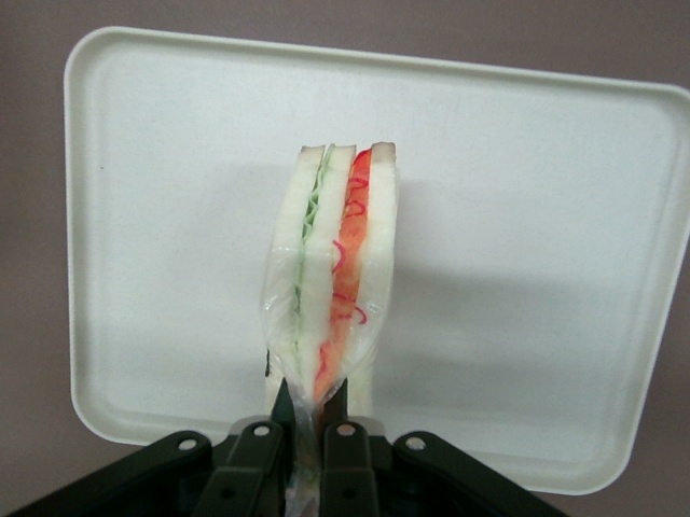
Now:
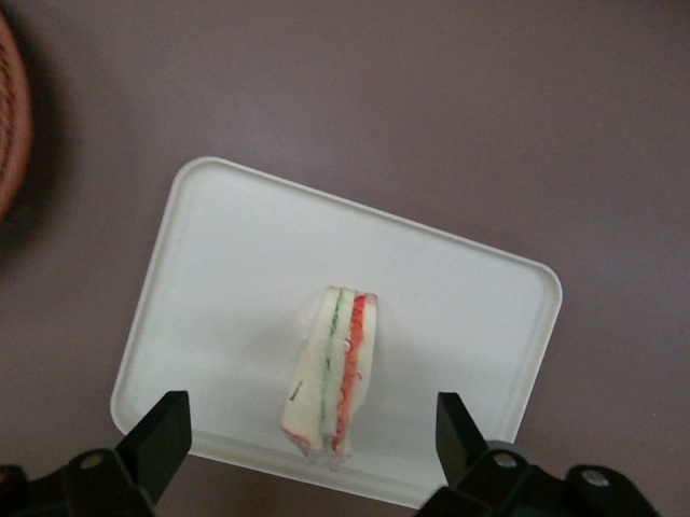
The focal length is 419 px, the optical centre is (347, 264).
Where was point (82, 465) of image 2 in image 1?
on the gripper
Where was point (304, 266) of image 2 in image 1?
[281, 169]
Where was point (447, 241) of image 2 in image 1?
[497, 83]
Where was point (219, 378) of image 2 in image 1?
[202, 348]
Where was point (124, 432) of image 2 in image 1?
[98, 434]
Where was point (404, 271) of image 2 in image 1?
[435, 146]
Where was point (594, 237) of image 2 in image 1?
out of view
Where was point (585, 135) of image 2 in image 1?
out of view
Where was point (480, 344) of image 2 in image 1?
[574, 238]
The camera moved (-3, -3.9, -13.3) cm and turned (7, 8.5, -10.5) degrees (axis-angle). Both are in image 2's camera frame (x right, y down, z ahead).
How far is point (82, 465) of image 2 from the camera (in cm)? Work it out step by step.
In image 1: it moves with the camera, so can't triangulate
Estimated depth ~ 10.1 cm
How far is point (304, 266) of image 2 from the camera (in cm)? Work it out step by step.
In image 1: (281, 169)
Lens distortion: small
Without the rotation = (281, 169) rotated by (-7, -8.5, 10.5) degrees = (232, 203)
Parallax in x = 232 - 304 = -72 px
Pixels from centre = 232 - 347 = -115 px
Depth = (focal length * move right - pixels from centre * move ahead) / parallax = (419 * (-3) - (-115) * (-13.3)) / (-72) = (-1257 - 1529.5) / (-72) = -2786.5 / (-72) = 38.7 cm
